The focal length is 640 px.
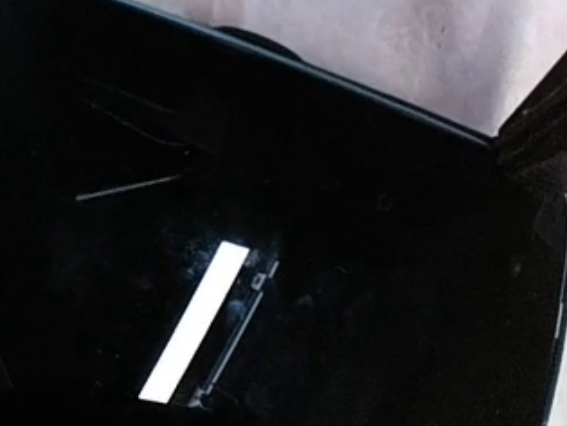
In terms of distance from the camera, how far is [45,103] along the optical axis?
0.093m

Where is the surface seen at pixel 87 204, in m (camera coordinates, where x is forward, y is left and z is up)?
(0.096, 0.030, 0.001)

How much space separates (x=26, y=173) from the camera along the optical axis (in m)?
0.091

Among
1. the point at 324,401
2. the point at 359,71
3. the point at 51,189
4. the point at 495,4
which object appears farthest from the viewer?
the point at 495,4

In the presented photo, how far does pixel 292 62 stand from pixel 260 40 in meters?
0.012

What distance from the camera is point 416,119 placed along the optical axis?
12.9 centimetres

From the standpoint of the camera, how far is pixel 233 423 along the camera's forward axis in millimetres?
106

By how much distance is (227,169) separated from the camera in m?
0.108

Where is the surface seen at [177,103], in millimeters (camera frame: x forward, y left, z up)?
(104, 18, 18)

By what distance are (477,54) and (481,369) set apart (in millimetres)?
78

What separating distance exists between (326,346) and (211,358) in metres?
0.023

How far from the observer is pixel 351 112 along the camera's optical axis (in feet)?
0.398

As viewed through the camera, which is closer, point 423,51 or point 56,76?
point 56,76

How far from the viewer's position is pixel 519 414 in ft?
0.459

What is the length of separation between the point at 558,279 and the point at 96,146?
11.5 centimetres

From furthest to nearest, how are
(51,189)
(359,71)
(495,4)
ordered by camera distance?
(495,4)
(359,71)
(51,189)

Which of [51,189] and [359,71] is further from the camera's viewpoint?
[359,71]

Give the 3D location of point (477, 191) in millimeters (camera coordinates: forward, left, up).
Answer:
(136, -43, 4)

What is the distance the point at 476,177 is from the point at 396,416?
54 millimetres

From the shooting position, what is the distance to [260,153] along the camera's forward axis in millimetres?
111

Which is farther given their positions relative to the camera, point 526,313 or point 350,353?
point 526,313

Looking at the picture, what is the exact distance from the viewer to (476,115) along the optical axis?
15.3 cm
